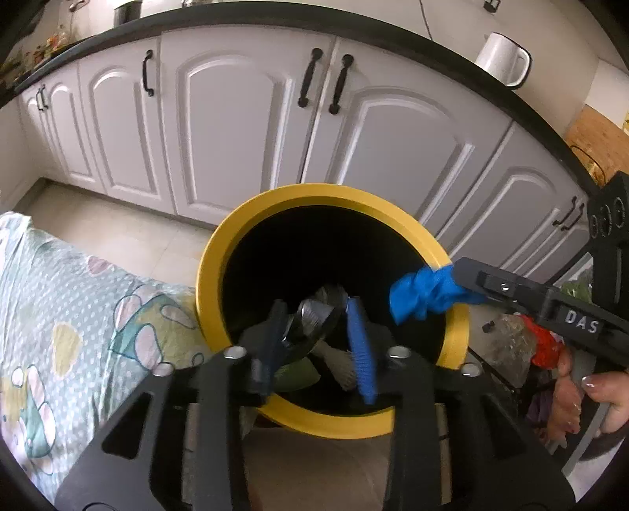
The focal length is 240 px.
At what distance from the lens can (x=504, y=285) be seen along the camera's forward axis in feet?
0.360

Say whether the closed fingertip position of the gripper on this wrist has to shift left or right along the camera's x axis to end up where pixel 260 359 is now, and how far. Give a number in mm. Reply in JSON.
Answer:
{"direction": "left", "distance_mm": 18}

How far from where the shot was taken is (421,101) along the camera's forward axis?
36.6 centimetres

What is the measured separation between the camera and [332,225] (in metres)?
0.313

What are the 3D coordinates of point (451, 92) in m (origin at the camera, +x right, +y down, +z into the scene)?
(0.261, -0.300, 0.334)

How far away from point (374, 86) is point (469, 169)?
0.280 metres

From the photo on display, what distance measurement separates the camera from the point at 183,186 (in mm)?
632

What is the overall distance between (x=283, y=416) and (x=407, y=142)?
501 millimetres

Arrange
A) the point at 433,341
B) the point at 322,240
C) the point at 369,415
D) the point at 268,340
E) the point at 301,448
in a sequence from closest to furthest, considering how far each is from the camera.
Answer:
1. the point at 268,340
2. the point at 369,415
3. the point at 301,448
4. the point at 433,341
5. the point at 322,240

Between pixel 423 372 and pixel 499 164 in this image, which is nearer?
pixel 423 372

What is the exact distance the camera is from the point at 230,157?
0.541 meters

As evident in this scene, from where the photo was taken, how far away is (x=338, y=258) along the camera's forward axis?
34.6cm

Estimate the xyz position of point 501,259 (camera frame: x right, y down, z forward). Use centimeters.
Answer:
(61.8, 3.1, 62.7)

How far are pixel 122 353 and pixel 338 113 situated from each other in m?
0.490

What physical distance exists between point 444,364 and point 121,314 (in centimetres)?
26.0

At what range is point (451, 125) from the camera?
385 millimetres

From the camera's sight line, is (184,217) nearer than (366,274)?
No

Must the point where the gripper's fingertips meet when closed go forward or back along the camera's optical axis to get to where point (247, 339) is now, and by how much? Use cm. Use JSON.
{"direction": "back", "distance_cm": 4.0}

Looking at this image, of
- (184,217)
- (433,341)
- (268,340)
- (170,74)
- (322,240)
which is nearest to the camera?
(268,340)

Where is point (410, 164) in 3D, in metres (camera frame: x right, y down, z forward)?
(0.210, -0.187, 0.479)

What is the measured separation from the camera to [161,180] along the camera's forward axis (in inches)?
24.43

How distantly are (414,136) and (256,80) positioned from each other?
0.338 meters

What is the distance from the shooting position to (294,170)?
54.6cm

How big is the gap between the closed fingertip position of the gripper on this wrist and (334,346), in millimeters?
265

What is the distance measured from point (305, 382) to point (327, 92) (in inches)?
19.97

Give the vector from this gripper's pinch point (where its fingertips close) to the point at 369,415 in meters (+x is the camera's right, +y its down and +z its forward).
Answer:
(0.042, 0.089, 0.017)

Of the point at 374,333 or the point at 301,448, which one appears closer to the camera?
the point at 374,333
